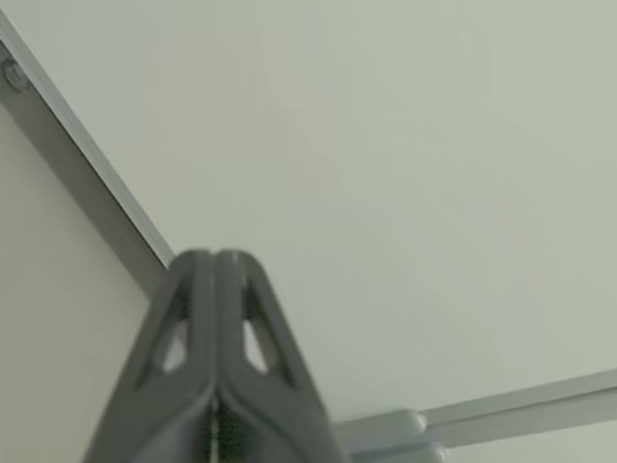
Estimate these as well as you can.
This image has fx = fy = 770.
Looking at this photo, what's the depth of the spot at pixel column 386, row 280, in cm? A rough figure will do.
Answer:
83cm
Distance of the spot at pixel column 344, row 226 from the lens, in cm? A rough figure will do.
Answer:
79cm
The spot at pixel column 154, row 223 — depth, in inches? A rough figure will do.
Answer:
32in
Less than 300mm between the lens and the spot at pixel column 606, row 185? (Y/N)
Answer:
N
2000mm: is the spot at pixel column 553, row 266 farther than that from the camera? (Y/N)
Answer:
N
